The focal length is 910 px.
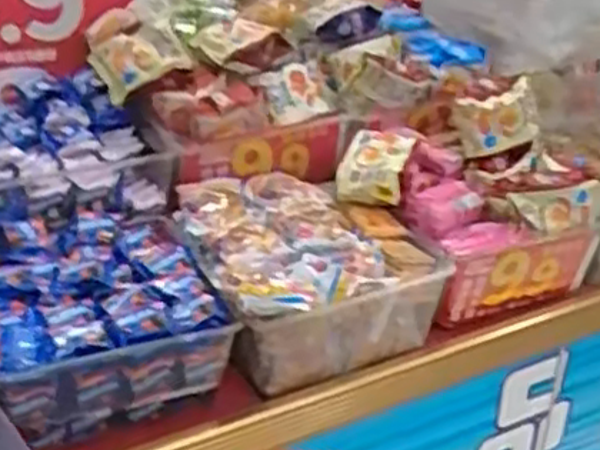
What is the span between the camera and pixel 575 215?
1.187 meters

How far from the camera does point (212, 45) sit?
1265 mm

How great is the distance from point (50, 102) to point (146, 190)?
18.9 cm

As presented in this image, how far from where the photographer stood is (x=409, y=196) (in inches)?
47.57

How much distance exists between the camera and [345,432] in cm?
118.4

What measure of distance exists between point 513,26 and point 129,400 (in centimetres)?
83.8

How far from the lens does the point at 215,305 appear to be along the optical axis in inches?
40.44

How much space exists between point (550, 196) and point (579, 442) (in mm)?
509

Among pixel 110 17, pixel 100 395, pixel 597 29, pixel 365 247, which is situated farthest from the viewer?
pixel 597 29

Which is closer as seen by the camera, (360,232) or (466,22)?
(360,232)

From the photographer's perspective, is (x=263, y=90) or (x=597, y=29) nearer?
(x=263, y=90)

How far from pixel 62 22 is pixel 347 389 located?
0.649 meters

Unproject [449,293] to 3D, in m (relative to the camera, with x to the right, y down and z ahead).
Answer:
(0.198, 0.091, 1.207)

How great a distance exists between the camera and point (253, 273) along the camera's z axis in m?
1.049

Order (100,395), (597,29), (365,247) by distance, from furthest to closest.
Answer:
(597,29)
(365,247)
(100,395)

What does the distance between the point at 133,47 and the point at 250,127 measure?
189mm

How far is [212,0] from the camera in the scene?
5.151ft

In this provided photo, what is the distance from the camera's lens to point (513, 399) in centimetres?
132.2

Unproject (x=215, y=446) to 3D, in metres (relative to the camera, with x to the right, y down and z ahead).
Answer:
(-0.103, 0.268, 1.094)

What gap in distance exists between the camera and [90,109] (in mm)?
1283

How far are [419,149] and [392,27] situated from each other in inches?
10.71

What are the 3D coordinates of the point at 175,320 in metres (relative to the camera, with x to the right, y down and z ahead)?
(-0.139, 0.106, 1.010)

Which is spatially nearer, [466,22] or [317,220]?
[317,220]
